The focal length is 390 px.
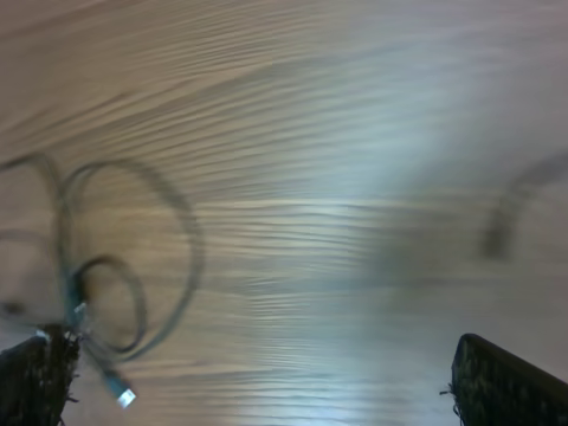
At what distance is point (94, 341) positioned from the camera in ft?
1.429

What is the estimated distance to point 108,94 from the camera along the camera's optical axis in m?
0.392

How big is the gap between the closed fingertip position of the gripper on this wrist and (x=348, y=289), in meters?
0.257

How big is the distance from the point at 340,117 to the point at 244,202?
0.116 metres

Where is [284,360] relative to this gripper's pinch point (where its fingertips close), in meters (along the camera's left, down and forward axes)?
(-0.004, 0.107, 0.273)

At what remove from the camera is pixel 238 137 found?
1.168 feet

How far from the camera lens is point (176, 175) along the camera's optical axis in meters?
0.379

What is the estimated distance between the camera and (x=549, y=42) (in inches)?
11.00

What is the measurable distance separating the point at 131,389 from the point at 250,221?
24.7cm

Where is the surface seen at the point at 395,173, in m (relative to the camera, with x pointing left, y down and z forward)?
(-0.092, -0.033, 0.319)

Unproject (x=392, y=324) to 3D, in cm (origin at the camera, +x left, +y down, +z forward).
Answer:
(-9.3, 9.6, 33.4)

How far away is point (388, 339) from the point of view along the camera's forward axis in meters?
0.337

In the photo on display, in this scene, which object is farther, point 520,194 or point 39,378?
point 520,194

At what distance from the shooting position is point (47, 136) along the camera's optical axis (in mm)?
421

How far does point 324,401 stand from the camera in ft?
1.185

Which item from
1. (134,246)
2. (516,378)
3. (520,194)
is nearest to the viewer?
(516,378)

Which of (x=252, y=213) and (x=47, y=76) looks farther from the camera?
(x=47, y=76)

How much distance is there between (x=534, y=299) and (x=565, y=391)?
276 millimetres

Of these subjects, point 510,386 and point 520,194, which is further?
point 520,194

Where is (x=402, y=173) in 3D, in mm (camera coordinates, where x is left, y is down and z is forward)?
(-97, -33, 318)

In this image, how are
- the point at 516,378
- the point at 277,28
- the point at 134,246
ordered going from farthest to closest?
the point at 134,246 > the point at 277,28 > the point at 516,378

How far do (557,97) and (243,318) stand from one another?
317mm

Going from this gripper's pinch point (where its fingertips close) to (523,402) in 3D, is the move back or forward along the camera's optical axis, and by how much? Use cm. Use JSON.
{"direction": "back", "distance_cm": 2.3}

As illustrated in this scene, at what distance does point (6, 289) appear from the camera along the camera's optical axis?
1.535ft

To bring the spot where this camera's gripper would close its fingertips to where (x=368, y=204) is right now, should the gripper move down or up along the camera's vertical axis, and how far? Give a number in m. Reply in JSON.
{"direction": "up", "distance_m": 0.042}

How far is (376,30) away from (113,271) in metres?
0.354

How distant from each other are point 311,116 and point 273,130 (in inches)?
1.43
